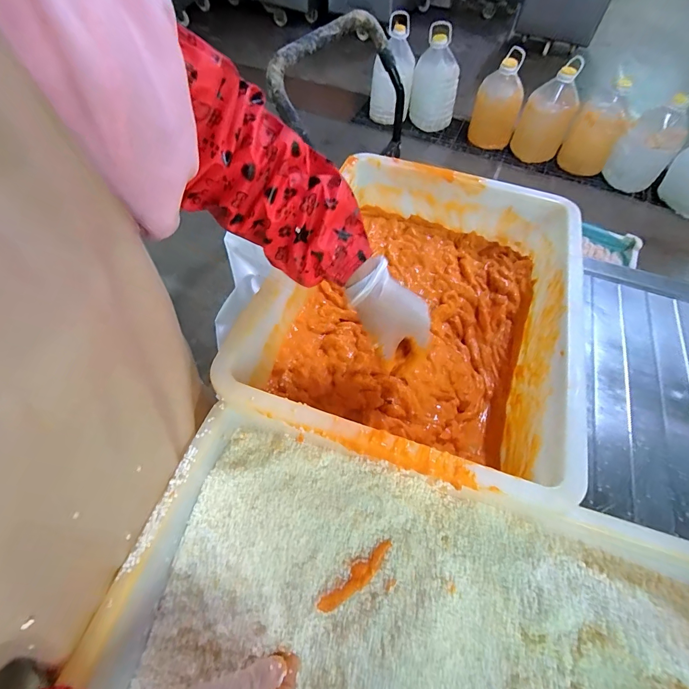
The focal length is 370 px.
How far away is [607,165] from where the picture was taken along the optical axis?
225.2 cm

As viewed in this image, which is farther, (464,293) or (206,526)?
(464,293)

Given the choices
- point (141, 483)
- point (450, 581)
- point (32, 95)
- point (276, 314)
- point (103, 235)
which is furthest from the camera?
point (276, 314)

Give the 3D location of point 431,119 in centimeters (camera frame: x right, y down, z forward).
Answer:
(55.1, -142.9, 237.9)

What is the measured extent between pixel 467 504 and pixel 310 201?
33.5cm

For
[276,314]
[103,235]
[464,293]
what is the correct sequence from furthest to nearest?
[464,293], [276,314], [103,235]

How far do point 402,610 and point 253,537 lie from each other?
0.16m

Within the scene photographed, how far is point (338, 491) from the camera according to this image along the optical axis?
1.280ft

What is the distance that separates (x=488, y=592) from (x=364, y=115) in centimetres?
282.5

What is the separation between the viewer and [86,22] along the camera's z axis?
0.18m

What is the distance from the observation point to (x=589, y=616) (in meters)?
0.32

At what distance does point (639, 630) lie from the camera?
1.018 feet

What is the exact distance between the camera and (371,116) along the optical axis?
8.151ft

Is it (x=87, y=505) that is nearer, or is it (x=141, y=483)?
(x=87, y=505)

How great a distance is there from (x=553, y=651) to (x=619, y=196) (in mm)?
2721

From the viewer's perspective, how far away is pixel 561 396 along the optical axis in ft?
1.31

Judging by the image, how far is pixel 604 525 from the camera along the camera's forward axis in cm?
34.7

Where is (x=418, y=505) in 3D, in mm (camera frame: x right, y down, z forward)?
(75, 163, 380)

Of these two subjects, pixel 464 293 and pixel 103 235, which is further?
pixel 464 293

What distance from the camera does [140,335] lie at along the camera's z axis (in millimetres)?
256

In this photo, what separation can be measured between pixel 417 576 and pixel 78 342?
0.35 m

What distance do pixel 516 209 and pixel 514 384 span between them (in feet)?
0.97

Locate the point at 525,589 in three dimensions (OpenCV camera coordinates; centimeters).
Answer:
(16.5, 22.4, 34.2)
